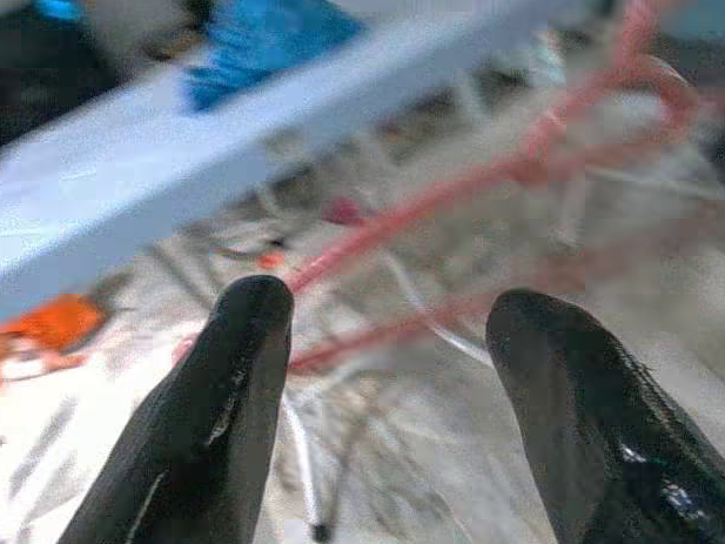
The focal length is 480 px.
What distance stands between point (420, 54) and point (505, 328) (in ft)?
1.36

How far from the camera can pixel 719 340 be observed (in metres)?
0.90

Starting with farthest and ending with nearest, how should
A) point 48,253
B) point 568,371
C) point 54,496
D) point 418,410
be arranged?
1. point 54,496
2. point 418,410
3. point 48,253
4. point 568,371

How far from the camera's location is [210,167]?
411 mm

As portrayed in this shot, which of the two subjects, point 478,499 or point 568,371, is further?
point 478,499

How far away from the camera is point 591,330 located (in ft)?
0.25

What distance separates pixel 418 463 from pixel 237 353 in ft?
3.11

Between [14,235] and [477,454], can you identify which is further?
[477,454]

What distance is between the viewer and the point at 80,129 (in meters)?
0.82

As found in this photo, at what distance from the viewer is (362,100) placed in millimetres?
440

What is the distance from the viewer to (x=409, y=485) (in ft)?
2.99

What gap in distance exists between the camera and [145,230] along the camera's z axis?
41.1cm

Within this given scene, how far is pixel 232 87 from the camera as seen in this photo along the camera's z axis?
552 mm

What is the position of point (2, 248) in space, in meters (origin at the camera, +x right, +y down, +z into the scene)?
(-0.315, -0.021, 0.422)

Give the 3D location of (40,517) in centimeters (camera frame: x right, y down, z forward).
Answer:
(-79.3, 60.6, 118.6)

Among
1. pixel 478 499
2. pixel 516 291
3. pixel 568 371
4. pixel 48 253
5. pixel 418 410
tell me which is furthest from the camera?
pixel 418 410

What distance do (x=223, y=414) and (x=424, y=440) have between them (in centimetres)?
97.2

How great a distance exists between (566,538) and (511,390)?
0.099ft

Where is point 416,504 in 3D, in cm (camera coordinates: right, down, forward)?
(10.0, 43.0, 88.2)

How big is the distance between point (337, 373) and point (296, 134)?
0.84 metres

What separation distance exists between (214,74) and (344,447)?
77.1 cm

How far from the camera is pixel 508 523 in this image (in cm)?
81.2

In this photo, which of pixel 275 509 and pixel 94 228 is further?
pixel 275 509
